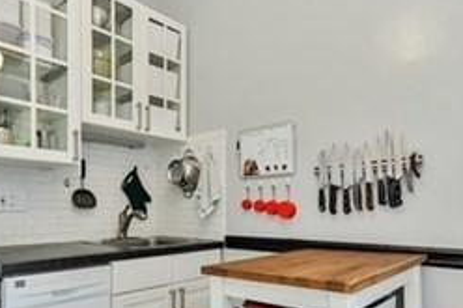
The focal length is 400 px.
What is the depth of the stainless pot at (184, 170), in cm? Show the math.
Edge pixels: (188, 148), (188, 197)
Physical span across the view ≈ 32.2 cm
Span in the image = 197 − 148 = 49 px
Distance = focal length × physical span / span in the image = 400 × 32.2 / 49 = 262.9 cm
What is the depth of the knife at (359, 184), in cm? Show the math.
Edge pixels: (358, 149), (359, 211)
Physical span across the view ≈ 29.8 cm
Span in the image = √((359 − 358)² + (211 − 149)²) = 62 px
Distance = focal length × physical span / span in the image = 400 × 29.8 / 62 = 192.3 cm
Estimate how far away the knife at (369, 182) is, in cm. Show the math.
Edge pixels: (367, 145), (369, 211)
Physical span across the view ≈ 30.8 cm
Span in the image = √((369 − 367)² + (211 − 145)²) = 66 px
Distance = focal length × physical span / span in the image = 400 × 30.8 / 66 = 186.7 cm
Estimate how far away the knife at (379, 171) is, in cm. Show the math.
Edge pixels: (377, 137), (382, 207)
Physical span across the view ≈ 32.0 cm
Span in the image = √((382 − 377)² + (207 − 137)²) = 70 px
Distance = focal length × physical span / span in the image = 400 × 32.0 / 70 = 182.9 cm
